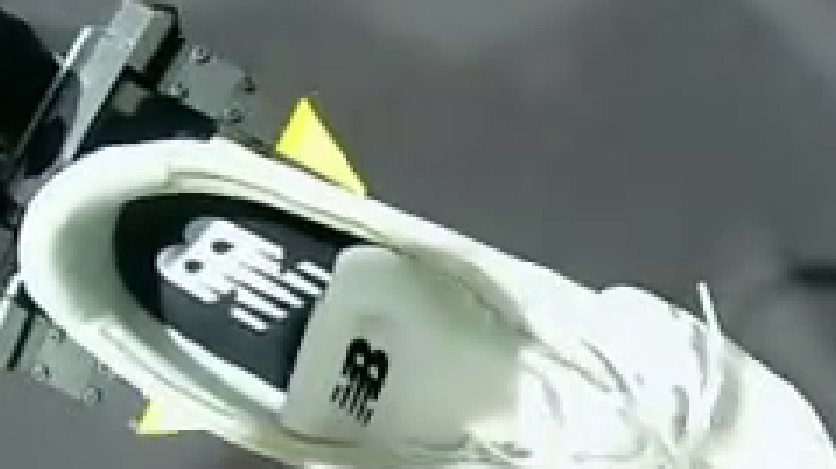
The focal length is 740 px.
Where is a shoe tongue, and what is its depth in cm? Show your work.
Position in the image: (400, 358)
Endpoints: (385, 443), (441, 274)
Apparent size = sqrt((441 - 385)^2 + (443 - 274)^2) = 178 px
Real size ≈ 4.7 cm
Distance from the camera = focal length * real size / apparent size = 740 * 4.7 / 178 = 19.5 cm
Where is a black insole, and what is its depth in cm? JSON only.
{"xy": [229, 271], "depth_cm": 22.9}
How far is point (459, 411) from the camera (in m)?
0.201
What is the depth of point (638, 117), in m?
0.294
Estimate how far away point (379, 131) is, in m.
0.279
